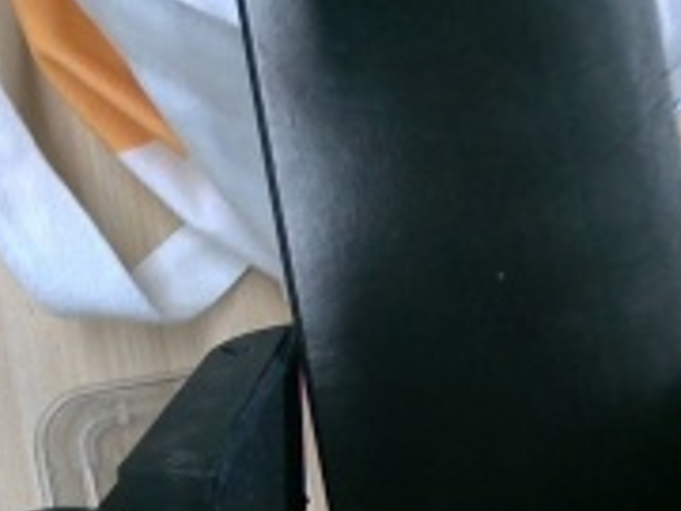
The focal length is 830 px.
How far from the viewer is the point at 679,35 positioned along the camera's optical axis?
0.229 m

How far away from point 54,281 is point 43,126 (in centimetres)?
5.9

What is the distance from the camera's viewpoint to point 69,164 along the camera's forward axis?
254 mm

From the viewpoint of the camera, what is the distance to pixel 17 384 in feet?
0.787

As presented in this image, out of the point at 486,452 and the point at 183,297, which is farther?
the point at 183,297

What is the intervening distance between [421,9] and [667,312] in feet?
0.152

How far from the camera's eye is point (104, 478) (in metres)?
0.238

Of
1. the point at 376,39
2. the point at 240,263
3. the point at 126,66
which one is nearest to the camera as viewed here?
the point at 376,39

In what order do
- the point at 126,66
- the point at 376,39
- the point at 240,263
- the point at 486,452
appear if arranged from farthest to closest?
the point at 240,263 > the point at 126,66 > the point at 376,39 > the point at 486,452

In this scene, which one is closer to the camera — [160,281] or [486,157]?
[486,157]

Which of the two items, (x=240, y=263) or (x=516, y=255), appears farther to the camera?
(x=240, y=263)

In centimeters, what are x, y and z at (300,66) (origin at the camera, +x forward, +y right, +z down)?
(9.8, -0.4, -2.2)

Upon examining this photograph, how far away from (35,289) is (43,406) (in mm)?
41

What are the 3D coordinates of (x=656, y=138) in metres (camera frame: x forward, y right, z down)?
(0.083, 0.033, -0.012)

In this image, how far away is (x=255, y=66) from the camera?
9.8 cm

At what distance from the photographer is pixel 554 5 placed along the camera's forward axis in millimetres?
99

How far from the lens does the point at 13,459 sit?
0.235m

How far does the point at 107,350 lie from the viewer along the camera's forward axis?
247 mm

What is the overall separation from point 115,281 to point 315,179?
15.0 centimetres

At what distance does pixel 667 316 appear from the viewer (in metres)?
0.079

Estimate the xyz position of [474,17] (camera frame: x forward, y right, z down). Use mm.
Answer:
(99, 16, -28)

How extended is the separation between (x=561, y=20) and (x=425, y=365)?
0.154 ft

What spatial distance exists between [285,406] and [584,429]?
1.24 inches
